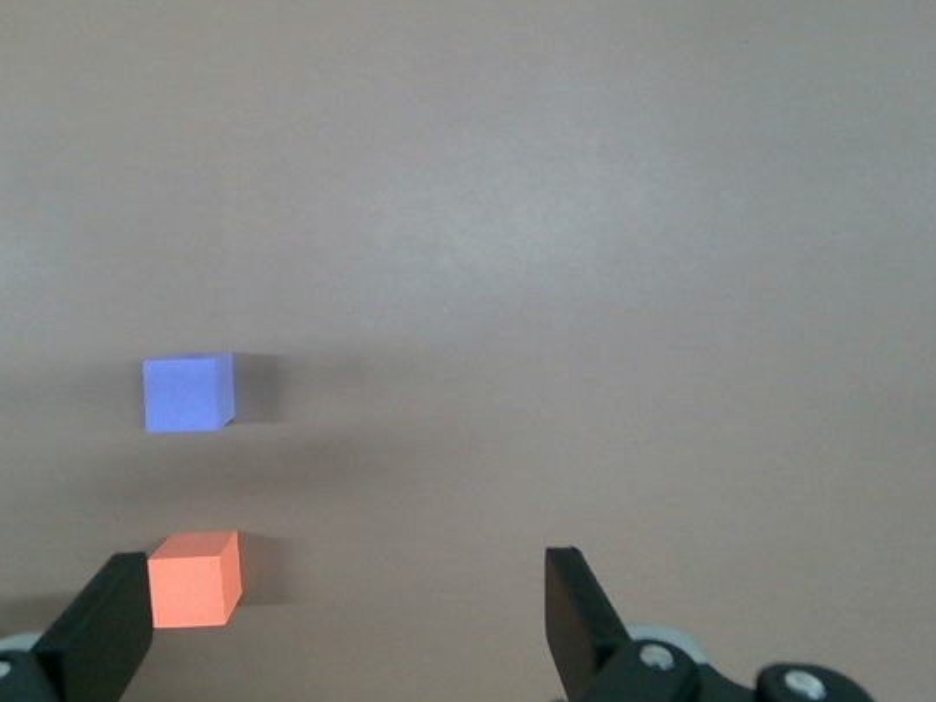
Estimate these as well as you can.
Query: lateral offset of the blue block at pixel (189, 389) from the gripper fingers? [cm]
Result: 15 centimeters left, approximately.
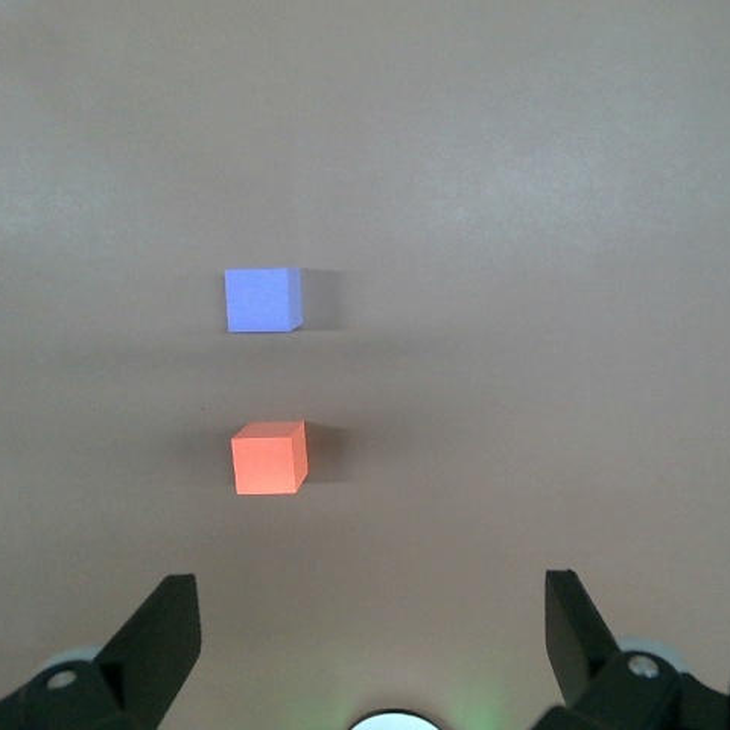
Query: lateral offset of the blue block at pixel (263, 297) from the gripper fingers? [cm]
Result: 13 centimeters left, approximately.
